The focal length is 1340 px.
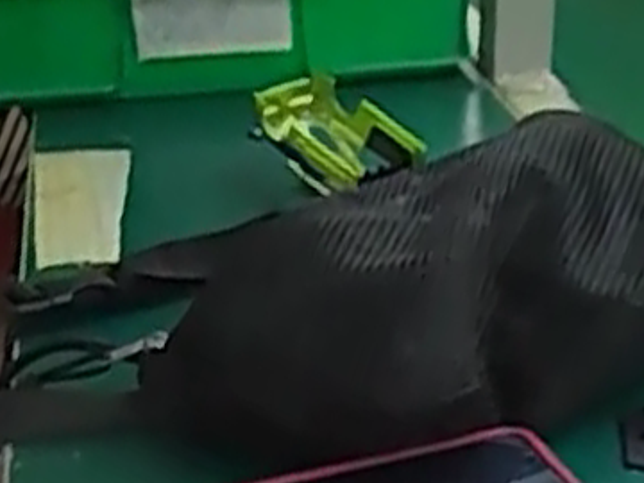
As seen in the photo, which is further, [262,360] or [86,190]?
[86,190]

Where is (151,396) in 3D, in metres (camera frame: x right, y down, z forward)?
(-0.066, 0.060, 0.514)

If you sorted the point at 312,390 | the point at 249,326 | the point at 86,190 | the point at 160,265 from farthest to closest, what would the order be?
the point at 86,190, the point at 160,265, the point at 249,326, the point at 312,390

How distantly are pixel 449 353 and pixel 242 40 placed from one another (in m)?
0.421

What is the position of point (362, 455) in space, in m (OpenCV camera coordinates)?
(0.014, 0.074, 0.457)

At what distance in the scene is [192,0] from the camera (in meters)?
0.852

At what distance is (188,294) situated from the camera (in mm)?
615

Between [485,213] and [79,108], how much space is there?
1.247ft

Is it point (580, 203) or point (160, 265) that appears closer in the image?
point (580, 203)

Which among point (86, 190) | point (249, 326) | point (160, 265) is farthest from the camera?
point (86, 190)

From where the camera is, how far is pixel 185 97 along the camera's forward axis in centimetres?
82.0

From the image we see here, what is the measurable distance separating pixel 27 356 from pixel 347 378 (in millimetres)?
179

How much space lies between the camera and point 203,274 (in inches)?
24.37

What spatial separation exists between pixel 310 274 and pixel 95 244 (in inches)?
8.39

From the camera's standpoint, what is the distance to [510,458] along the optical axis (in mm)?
556

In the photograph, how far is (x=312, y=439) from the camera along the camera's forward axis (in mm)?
449

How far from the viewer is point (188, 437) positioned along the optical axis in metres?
0.485

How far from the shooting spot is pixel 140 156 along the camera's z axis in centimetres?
78.3

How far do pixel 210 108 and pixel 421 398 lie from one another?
388 millimetres

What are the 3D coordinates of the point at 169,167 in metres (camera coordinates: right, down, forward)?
(-0.088, -0.042, 0.768)

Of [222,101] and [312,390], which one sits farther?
[222,101]

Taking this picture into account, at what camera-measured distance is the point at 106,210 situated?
0.717m

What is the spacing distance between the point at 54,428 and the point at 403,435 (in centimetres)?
15.3
